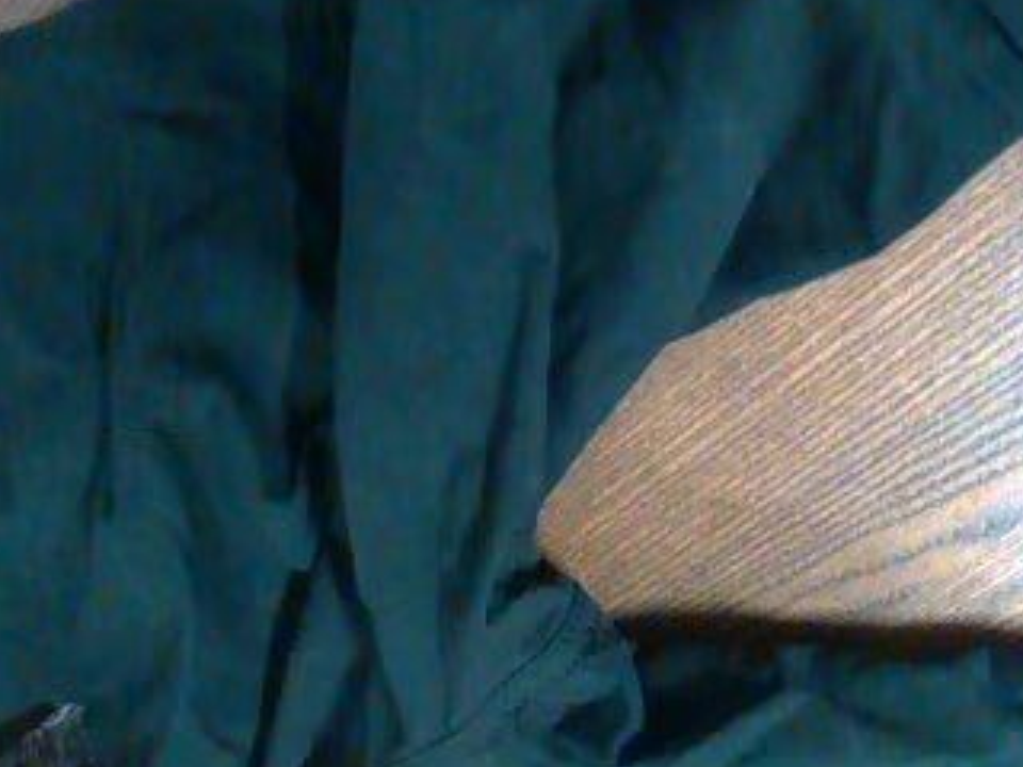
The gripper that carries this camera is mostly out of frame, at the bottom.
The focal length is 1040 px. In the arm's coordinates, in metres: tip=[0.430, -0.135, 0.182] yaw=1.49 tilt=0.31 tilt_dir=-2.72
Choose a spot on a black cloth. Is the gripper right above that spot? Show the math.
Black cloth: at (110, 340)
Where the gripper would land: (692, 405)
Offset right in the image ≈ -0.170 m
Offset up in the image ≈ 0.014 m
Image right, in the arm's axes = (cos(yaw), sin(yaw)) = (cos(1.49), sin(1.49)) = (0.081, 0.997)
Image up, in the arm's axes = (-sin(yaw), cos(yaw)) = (-0.997, 0.081)
Move = offset right × image right + offset up × image up = -0.170 × (0.081, 0.997) + 0.014 × (-0.997, 0.081) = (-0.028, -0.168) m
New position = tip + move = (0.430, -0.135) + (-0.028, -0.168) = (0.402, -0.303) m
Length of the move = √((-0.028)² + (-0.168)²) = 0.170 m
Lined up (within 0.02 m)? 0.170 ≥ 0.02, so no
